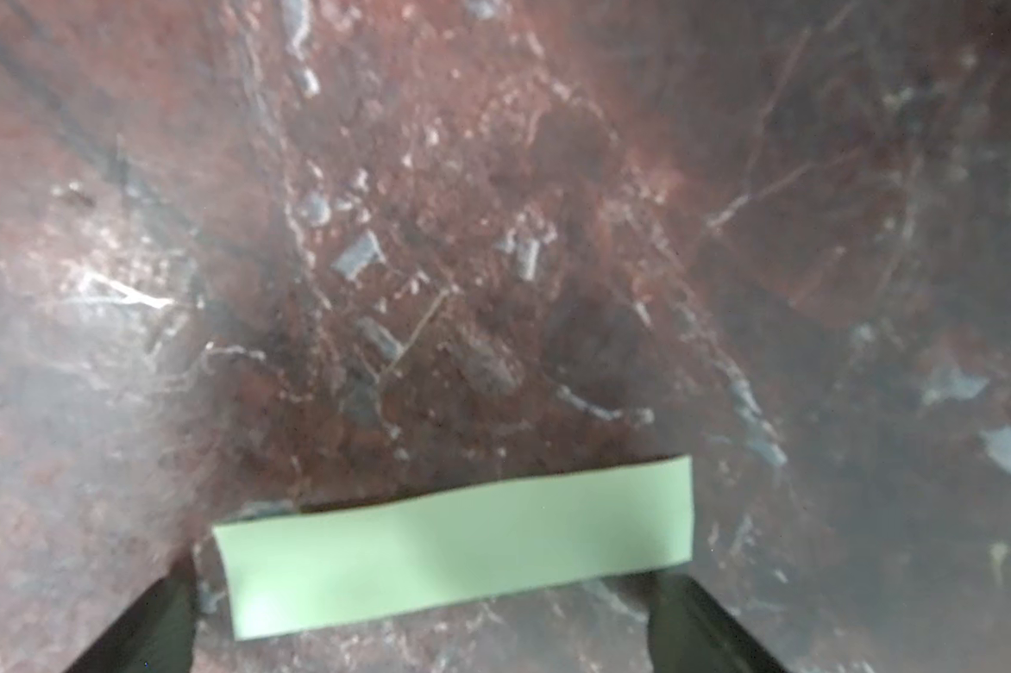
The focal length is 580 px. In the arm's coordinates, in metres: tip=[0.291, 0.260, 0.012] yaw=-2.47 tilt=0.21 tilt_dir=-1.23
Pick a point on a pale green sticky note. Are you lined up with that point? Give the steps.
Pale green sticky note: at (517, 535)
Where the gripper would land: (422, 593)
Gap right in the image ≈ 0.016 m
Gap up in the image ≈ 0.010 m
Image right, in the arm's axes = (cos(yaw), sin(yaw)) = (cos(-2.47), sin(-2.47)) = (-0.783, -0.622)
Image up, in the arm's axes = (-sin(yaw), cos(yaw)) = (0.622, -0.783)
Move = gap right × image right + gap up × image up = 0.016 × (-0.783, -0.622) + 0.010 × (0.622, -0.783) = (-0.006, -0.018) m
New position = tip + move = (0.291, 0.260) + (-0.006, -0.018) = (0.285, 0.242) m
Length of the move = √((-0.006)² + (-0.018)²) = 0.019 m
Lined up (within 0.02 m)? 0.019 < 0.02, so yes
